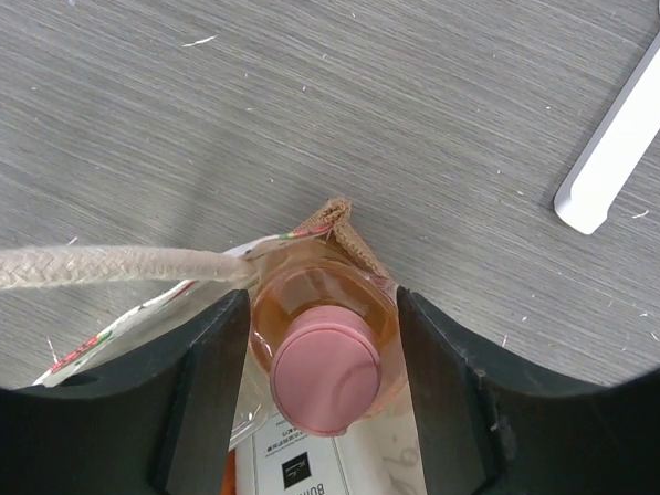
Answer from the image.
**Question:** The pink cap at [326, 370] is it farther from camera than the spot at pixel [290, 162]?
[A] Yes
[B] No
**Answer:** B

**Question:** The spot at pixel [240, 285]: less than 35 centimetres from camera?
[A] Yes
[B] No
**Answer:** A

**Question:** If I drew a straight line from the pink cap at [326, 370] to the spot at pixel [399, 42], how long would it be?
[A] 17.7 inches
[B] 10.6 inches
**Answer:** B

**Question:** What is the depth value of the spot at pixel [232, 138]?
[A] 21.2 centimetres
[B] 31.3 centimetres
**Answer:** B

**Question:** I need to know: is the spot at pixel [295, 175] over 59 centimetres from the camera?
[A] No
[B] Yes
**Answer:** A

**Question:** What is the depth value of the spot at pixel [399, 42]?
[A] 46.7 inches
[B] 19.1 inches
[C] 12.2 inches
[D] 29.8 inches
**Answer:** C

